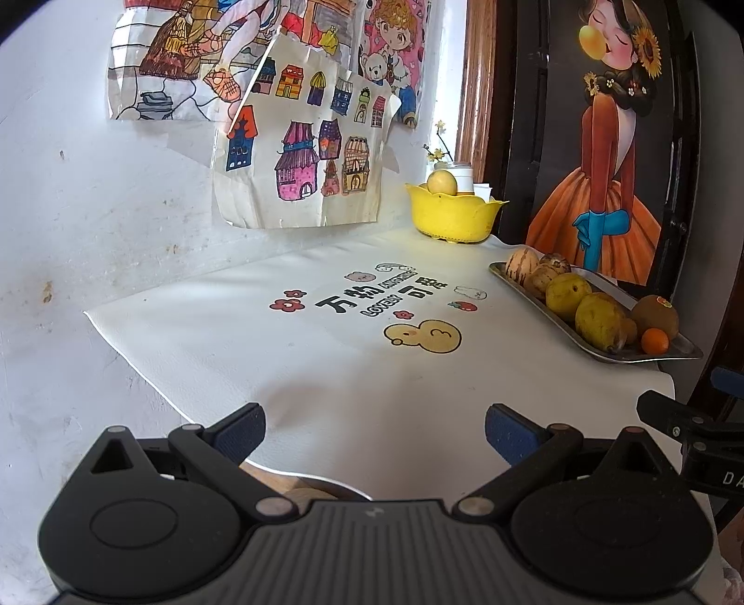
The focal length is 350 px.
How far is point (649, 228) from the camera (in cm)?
93.3
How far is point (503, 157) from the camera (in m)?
0.867
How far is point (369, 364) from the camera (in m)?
0.233
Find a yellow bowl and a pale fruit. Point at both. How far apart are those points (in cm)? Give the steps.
Yellow bowl: pixel (440, 215), depth ≈ 62.5 cm
Pale fruit: pixel (440, 181), depth ≈ 58.3 cm
Offset in the image plane ≈ 5.2 cm
Depth offset = 62.5 − 58.3 = 4.2 cm
Straight-line distance = √(offset in the image plane² + depth offset²) = √(5.2² + 4.2²) = 6.7 cm
